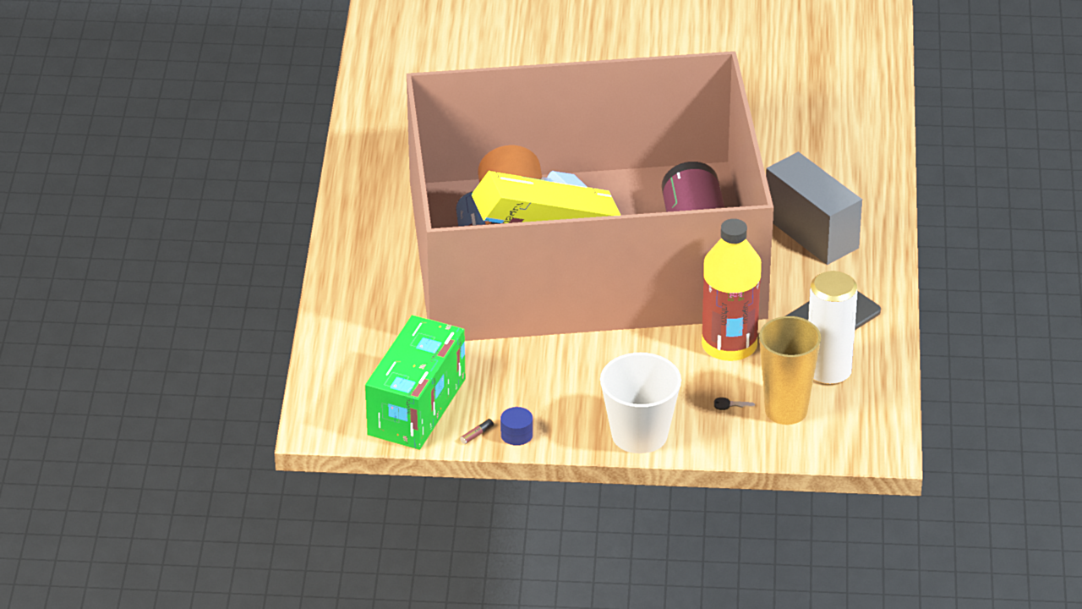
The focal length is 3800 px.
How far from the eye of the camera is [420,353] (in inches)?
169.89

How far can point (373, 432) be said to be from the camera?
432.0cm

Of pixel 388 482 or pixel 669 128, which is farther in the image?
pixel 388 482

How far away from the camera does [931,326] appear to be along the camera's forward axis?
5834 mm

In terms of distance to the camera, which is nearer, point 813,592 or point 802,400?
point 802,400

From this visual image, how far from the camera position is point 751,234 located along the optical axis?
4.390 metres

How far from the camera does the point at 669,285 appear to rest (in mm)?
4427

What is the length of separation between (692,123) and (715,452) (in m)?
0.523

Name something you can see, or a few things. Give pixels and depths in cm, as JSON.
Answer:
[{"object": "cup", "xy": [788, 367], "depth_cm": 426.9}, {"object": "box", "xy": [415, 381], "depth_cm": 427.8}]

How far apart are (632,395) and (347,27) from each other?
0.825 metres

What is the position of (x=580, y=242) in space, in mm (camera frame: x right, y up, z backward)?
(45, 72, -4370)

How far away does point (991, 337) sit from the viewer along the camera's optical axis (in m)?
5.815

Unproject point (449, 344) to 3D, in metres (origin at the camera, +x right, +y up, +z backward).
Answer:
(-0.105, -0.046, -4.326)

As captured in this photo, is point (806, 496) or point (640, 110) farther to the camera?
point (806, 496)

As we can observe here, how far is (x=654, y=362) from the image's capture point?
4305 millimetres

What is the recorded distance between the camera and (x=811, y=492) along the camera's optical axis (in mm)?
5556

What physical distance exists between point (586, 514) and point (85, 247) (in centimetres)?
99.2

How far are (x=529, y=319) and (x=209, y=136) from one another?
1859mm
